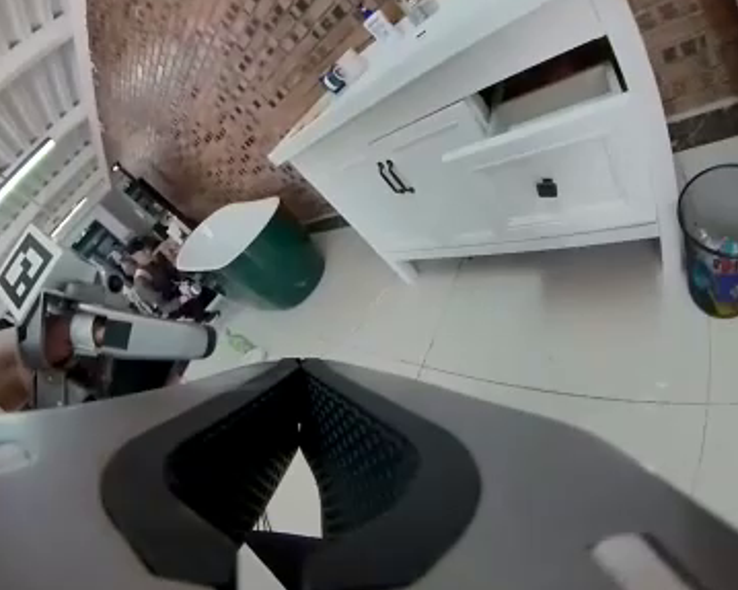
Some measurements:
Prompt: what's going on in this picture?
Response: a gripper's wide-angle view of a room with a white cabinet, a green bin and a brick-patterned wall, with people in the background.

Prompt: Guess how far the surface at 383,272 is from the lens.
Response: 1.55 m

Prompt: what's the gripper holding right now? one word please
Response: nothing

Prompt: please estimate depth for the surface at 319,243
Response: 2.21 m

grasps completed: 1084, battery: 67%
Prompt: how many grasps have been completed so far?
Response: 1084 grasps have been completed.

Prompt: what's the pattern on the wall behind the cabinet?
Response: small brown brick-like tiles

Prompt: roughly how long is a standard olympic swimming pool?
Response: 50 metres

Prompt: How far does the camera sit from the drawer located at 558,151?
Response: 0.39 m

